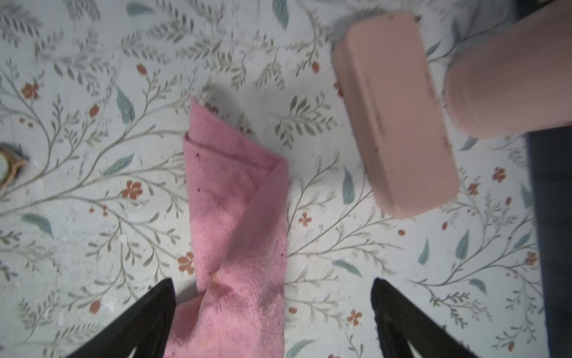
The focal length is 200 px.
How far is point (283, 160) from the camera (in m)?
0.184
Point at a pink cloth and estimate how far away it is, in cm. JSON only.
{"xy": [231, 323], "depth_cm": 14.4}
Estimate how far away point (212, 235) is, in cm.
17.3
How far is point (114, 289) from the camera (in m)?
0.168
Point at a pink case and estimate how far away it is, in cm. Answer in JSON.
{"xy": [380, 62], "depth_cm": 17.0}
